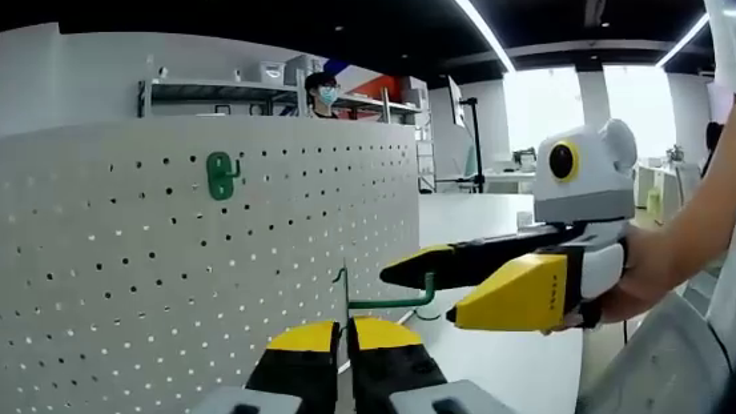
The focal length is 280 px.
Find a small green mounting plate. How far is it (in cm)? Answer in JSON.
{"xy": [218, 165], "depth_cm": 24.5}
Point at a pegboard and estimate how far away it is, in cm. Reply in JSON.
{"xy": [112, 294], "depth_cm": 16.7}
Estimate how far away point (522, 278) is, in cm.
8.1
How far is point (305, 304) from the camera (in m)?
0.325
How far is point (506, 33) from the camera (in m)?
3.459
